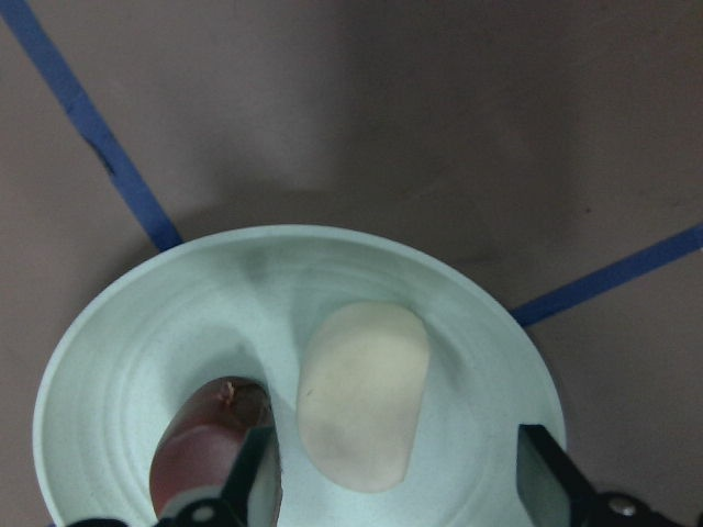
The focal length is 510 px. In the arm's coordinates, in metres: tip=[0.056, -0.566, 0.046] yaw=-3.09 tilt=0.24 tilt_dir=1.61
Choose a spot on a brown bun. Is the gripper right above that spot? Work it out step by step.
Brown bun: at (203, 456)
Where the gripper would land: (392, 432)
Gap right in the image ≈ -0.064 m
Gap up in the image ≈ -0.010 m
Image right, in the arm's axes = (cos(yaw), sin(yaw)) = (cos(-3.09), sin(-3.09)) = (-0.999, -0.052)
Image up, in the arm's axes = (-sin(yaw), cos(yaw)) = (0.052, -0.999)
Move = gap right × image right + gap up × image up = -0.064 × (-0.999, -0.052) + (-0.010) × (0.052, -0.999) = (0.063, 0.013) m
Goal = tip + move = (0.056, -0.566) + (0.063, 0.013) = (0.119, -0.553) m
Length of the move = √(0.063² + 0.013²) = 0.064 m
Lined up (within 0.02 m)? 0.064 ≥ 0.02, so no
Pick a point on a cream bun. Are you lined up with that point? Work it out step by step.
Cream bun: at (363, 407)
Where the gripper would land: (392, 432)
Gap right in the image ≈ -0.010 m
Gap up in the image ≈ 0.009 m
Image right, in the arm's axes = (cos(yaw), sin(yaw)) = (cos(-3.09), sin(-3.09)) = (-0.999, -0.052)
Image up, in the arm's axes = (-sin(yaw), cos(yaw)) = (0.052, -0.999)
Move = gap right × image right + gap up × image up = -0.010 × (-0.999, -0.052) + 0.009 × (0.052, -0.999) = (0.010, -0.008) m
Goal = tip + move = (0.056, -0.566) + (0.010, -0.008) = (0.066, -0.574) m
Length of the move = √(0.010² + (-0.008)²) = 0.013 m
Lined up (within 0.02 m)? 0.013 < 0.02, so yes
